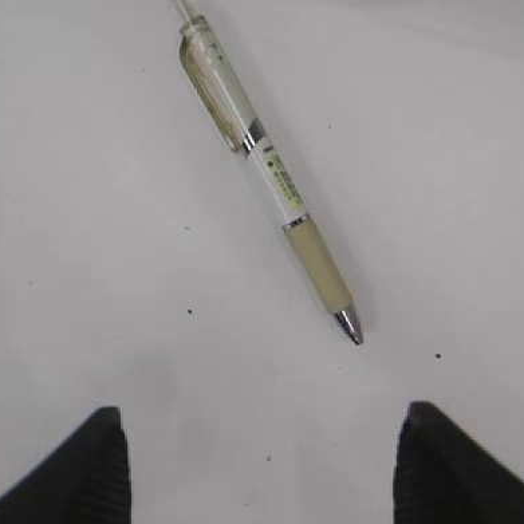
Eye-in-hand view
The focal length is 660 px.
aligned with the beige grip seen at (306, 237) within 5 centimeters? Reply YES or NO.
YES

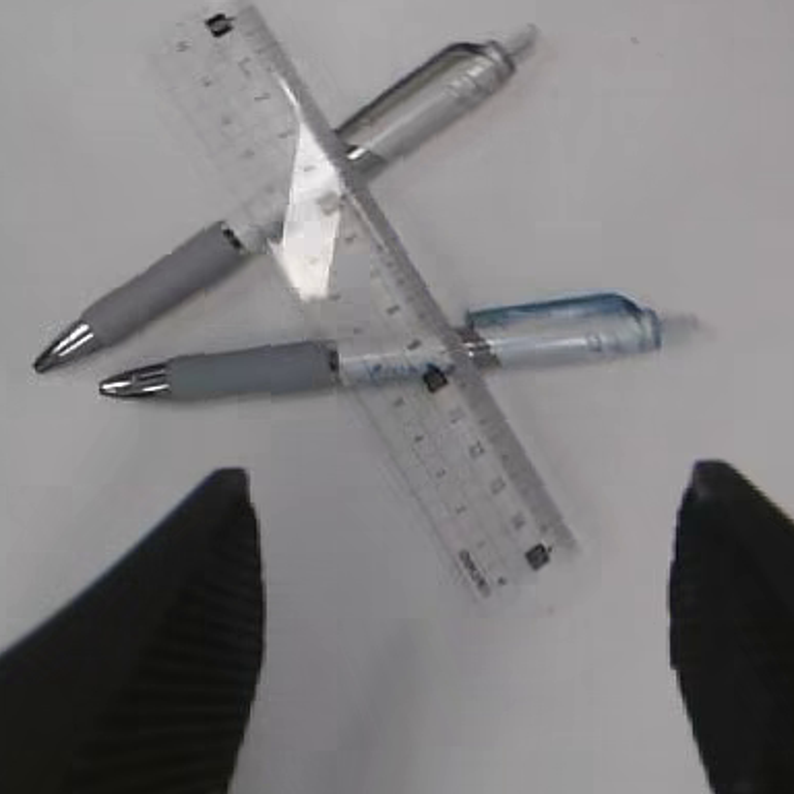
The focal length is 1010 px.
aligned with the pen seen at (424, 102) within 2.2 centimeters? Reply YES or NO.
YES

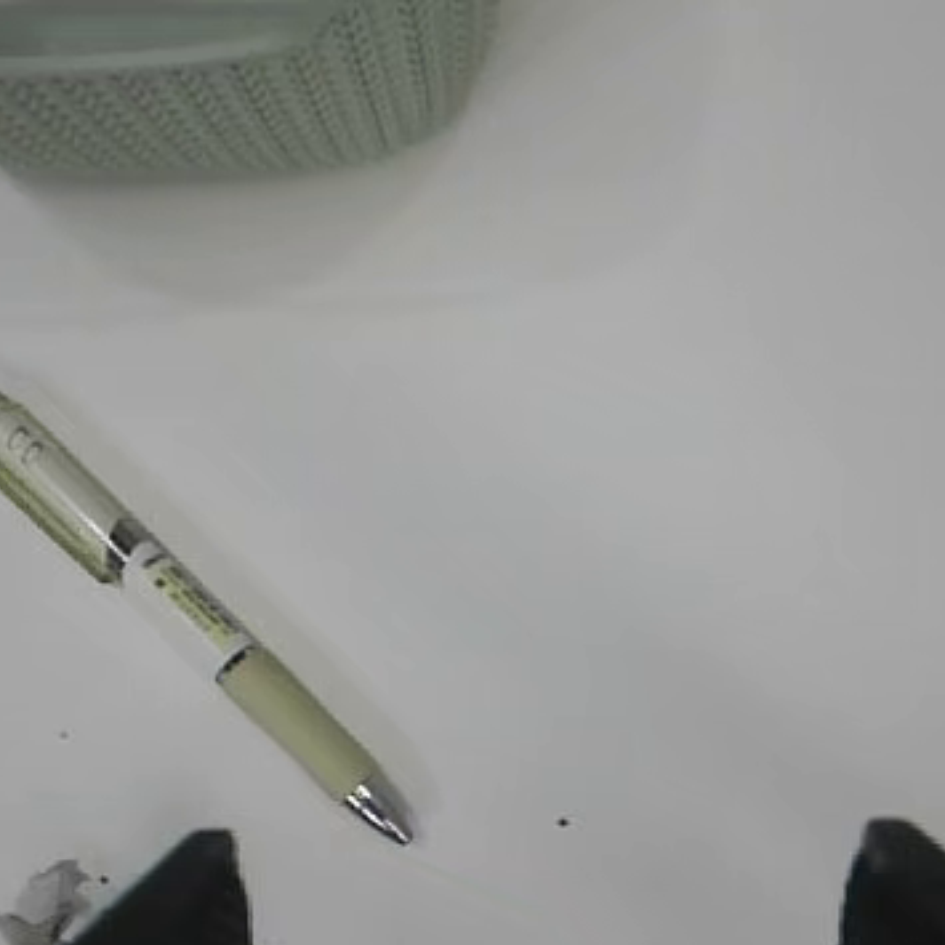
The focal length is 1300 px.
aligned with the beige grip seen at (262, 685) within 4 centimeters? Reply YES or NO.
NO

